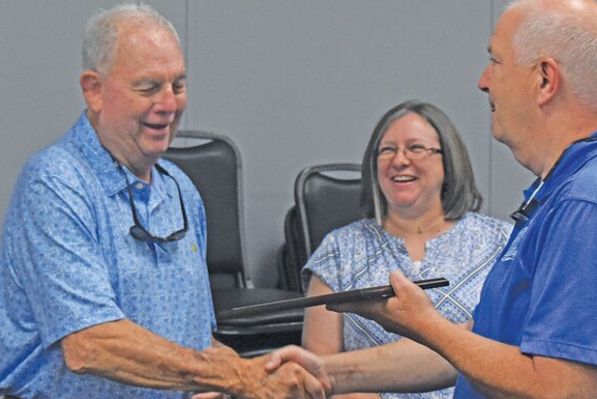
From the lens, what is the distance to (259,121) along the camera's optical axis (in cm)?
416

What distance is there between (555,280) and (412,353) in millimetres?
887

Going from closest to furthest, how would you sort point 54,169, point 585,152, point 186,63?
point 585,152, point 54,169, point 186,63

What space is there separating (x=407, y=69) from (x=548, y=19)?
276cm

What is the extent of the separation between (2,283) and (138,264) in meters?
0.28

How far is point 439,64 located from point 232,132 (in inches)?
39.0

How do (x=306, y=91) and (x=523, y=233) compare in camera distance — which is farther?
(x=306, y=91)

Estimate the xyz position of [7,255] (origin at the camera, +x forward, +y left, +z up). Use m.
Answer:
(2.22, 0.60, -0.12)

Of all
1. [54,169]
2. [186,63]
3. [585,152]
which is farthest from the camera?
[186,63]

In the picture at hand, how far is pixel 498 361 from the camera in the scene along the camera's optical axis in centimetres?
160

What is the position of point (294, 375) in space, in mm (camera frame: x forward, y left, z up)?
(2412, 9, -393)

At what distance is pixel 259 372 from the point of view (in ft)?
7.90

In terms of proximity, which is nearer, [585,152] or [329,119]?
[585,152]

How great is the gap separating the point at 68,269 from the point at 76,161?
266 millimetres

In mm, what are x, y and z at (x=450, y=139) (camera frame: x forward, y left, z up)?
(2908, -412, 163)

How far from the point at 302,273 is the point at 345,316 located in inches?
7.1

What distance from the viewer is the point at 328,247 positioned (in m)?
2.77

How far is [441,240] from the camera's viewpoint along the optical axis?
2.77 meters

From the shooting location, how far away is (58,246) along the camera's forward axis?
6.97 ft

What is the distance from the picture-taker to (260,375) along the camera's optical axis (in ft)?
7.88

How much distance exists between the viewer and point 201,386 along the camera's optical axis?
86.8 inches

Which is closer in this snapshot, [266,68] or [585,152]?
[585,152]

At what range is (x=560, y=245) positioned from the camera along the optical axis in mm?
1577
